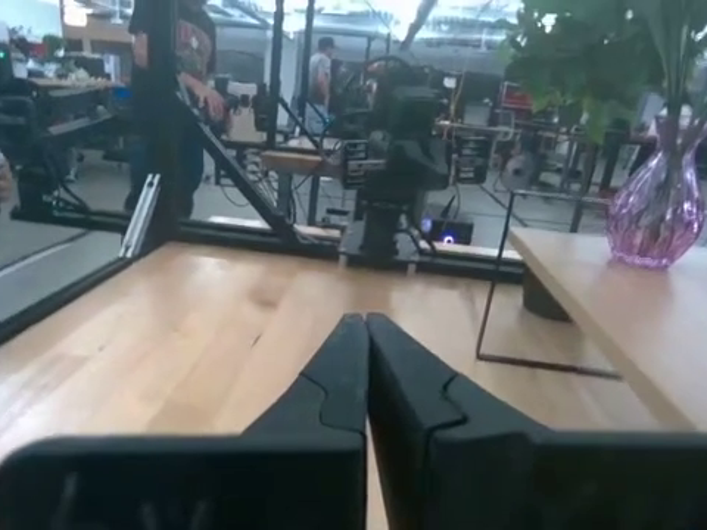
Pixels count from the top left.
Euclidean distance the point at column 650, row 445 to the point at column 395, row 255 (cm) = 72.4
distance to the point at column 530, row 21 minus distance to the point at column 650, row 445 (cm) = 51.1
the point at column 395, row 255 z distance from camera (cm) = 75.9
estimated depth of the point at column 498, row 296 (cm) = 69.7
the point at column 364, row 90 ↔ the point at column 498, row 296 distance (cm) = 34.0
range delta the point at column 364, row 90 minus the point at column 361, row 349 (cm) = 53.5
